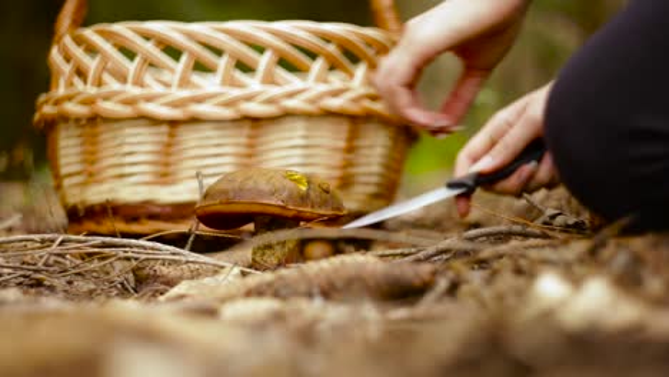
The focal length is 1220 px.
So how far away from us is the knife in this picture?

about 96.3 centimeters

Is the black knife handle @ (502, 172) or the basket rim the nearer one?

the black knife handle

Let me know the depth of the point at (69, 66).

about 137.2 centimeters

